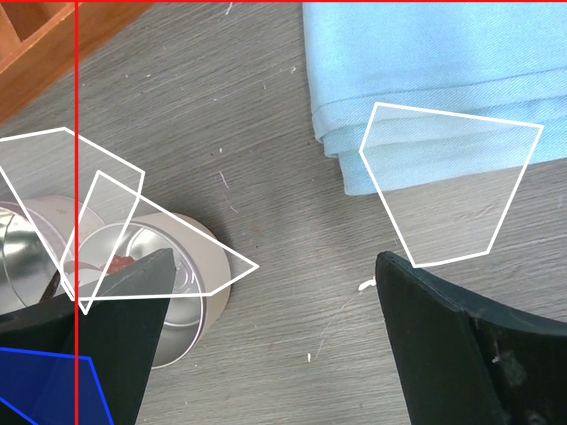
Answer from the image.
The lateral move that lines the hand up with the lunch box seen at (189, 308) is 7.8 centimeters left.
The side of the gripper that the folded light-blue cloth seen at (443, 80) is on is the right.
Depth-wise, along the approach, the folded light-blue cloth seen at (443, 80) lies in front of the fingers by 11.5 centimeters.
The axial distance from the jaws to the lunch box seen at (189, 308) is 5.5 centimeters.
